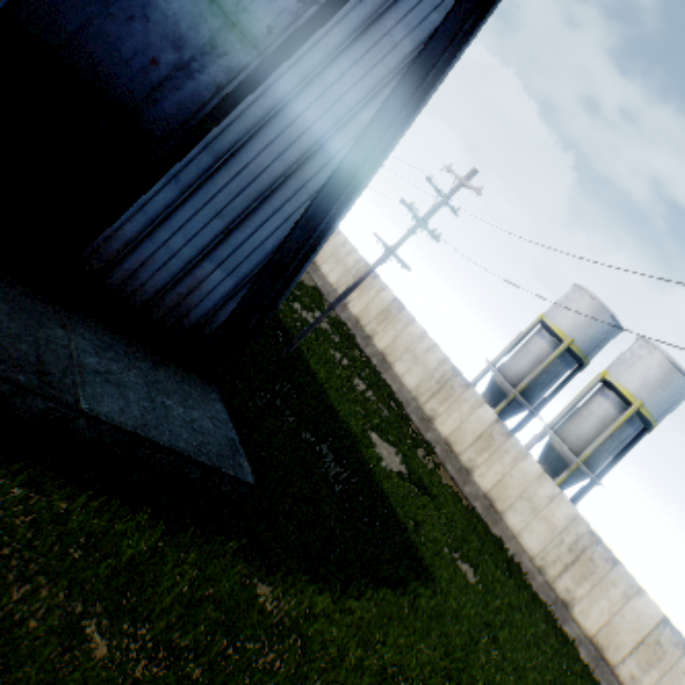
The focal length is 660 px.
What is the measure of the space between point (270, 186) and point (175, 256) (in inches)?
96.9

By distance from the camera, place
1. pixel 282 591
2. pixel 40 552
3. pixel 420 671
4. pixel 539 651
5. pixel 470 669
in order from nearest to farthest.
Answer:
pixel 40 552 → pixel 282 591 → pixel 420 671 → pixel 470 669 → pixel 539 651

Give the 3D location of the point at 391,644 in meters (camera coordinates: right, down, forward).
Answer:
(1.12, 6.04, 14.76)

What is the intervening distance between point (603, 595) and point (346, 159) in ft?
72.5

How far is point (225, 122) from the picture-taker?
41.6 feet

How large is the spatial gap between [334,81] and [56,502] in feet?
29.3

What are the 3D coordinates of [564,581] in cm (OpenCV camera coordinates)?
(941, 967, 2872)

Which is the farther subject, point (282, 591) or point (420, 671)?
point (420, 671)

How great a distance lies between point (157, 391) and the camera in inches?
544

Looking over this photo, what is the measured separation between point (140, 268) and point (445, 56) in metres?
7.92

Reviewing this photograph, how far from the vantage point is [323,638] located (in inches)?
516

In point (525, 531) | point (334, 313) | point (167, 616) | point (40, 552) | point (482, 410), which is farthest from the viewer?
point (334, 313)

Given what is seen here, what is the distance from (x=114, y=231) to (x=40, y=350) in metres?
2.90

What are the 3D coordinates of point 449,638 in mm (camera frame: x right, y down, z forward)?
(2756, 7109, 17550)

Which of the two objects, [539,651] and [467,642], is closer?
[467,642]

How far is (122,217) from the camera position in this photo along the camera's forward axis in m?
13.1

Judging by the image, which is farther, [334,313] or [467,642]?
[334,313]

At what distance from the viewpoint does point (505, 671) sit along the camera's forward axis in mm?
19133

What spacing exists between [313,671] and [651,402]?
29790 millimetres

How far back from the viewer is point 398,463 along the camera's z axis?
27.8 meters

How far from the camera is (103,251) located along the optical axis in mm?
13454

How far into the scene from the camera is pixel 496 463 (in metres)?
32.6

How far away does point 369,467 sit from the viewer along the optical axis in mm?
22249
